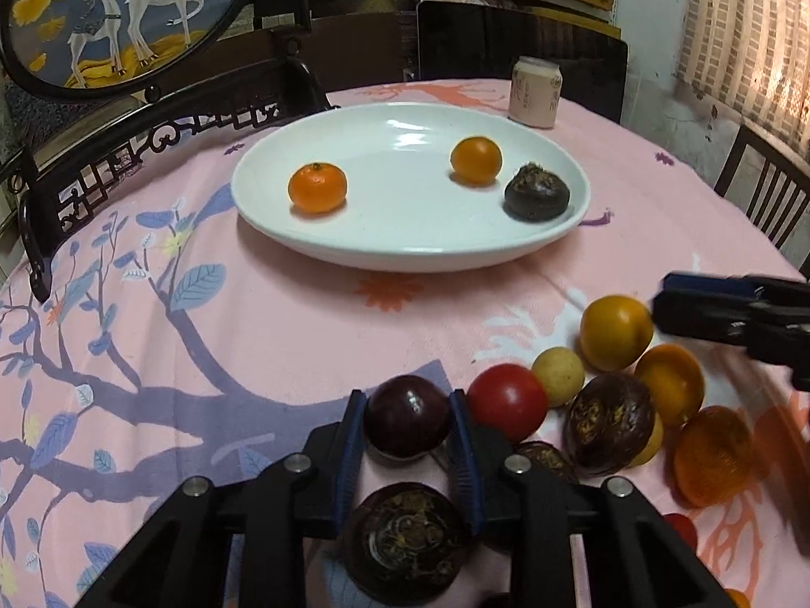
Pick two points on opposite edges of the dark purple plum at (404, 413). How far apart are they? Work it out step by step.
Physical span ≈ 2.8 cm
Edges: (388, 380), (425, 454)
Span in pixels = √((425 − 388)² + (454 − 380)²) = 83 px
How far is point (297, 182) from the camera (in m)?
0.20
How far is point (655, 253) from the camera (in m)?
0.21
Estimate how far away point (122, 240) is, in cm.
21.5
